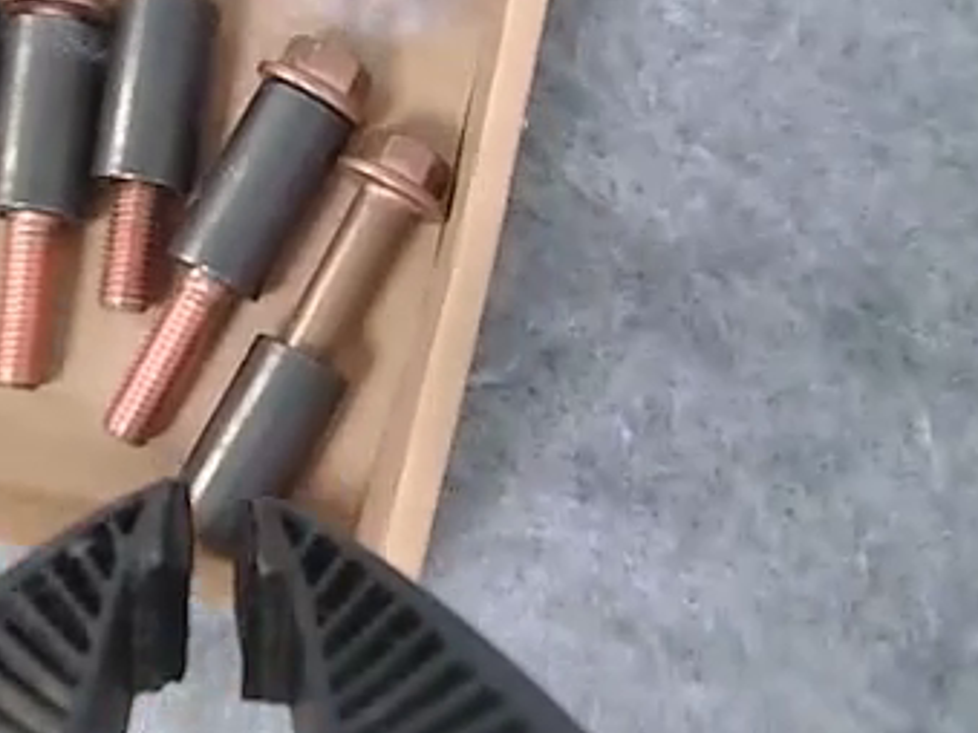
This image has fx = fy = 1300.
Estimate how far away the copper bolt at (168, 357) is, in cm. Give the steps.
True span: about 3.2 cm
Edges: (122, 440), (214, 277)
Span in pixels = sqrt((214 - 122)^2 + (440 - 277)^2) = 187 px
Depth = focal length * true span / span in pixels = 1300 * 3.2 / 187 = 22.2 cm
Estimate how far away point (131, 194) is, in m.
0.226
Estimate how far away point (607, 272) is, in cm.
22.4
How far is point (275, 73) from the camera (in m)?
0.223
